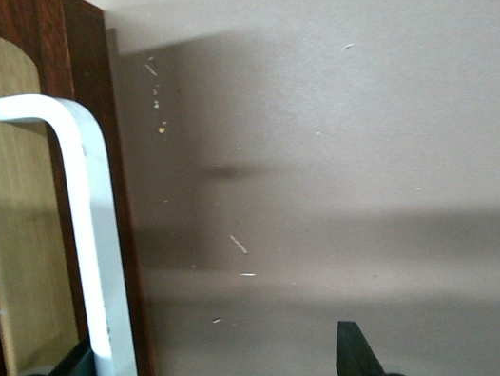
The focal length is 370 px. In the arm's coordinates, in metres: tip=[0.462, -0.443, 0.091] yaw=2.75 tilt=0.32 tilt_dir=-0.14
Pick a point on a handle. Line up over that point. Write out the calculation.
Handle: at (88, 244)
Where the gripper would land: (282, 255)
Gap right in the picture ≈ -0.031 m
Gap up in the picture ≈ 0.052 m
Picture right, in the arm's axes = (cos(yaw), sin(yaw)) = (cos(2.75), sin(2.75)) = (-0.924, 0.382)
Picture up, in the arm's axes = (-sin(yaw), cos(yaw)) = (-0.382, -0.924)
Move = gap right × picture right + gap up × picture up = -0.031 × (-0.924, 0.382) + 0.052 × (-0.382, -0.924) = (0.009, -0.060) m
Target = tip + move = (0.462, -0.443) + (0.009, -0.060) = (0.471, -0.503) m
Distance to move = √(0.009² + (-0.060)²) = 0.061 m
Lined up to begin with (within 0.02 m)? 0.061 ≥ 0.02, so no
